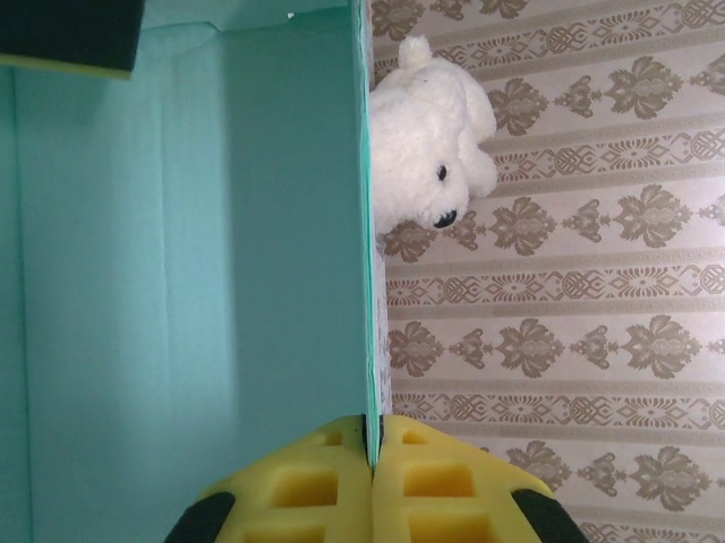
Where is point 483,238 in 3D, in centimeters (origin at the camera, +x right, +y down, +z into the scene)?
(14.0, -3.9, 52.8)

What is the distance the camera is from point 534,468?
50.9 centimetres

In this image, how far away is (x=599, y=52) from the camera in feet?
1.619

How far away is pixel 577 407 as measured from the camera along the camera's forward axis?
497 mm

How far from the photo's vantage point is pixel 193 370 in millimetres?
158

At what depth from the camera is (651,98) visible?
0.479 meters

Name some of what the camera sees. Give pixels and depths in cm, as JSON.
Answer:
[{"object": "box", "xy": [192, 225], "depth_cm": 15.6}]

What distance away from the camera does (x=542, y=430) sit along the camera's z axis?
50.7 cm

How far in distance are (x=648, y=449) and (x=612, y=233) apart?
239 mm

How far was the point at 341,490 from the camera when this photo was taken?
0.064 m

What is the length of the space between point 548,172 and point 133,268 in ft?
1.545

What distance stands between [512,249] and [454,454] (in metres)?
0.476

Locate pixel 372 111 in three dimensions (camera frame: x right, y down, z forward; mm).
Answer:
(5, -117, 324)

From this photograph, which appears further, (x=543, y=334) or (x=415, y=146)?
(x=543, y=334)

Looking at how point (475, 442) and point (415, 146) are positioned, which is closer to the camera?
point (415, 146)

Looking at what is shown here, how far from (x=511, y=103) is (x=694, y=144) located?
197 millimetres

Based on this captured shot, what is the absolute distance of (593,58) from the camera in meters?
0.496
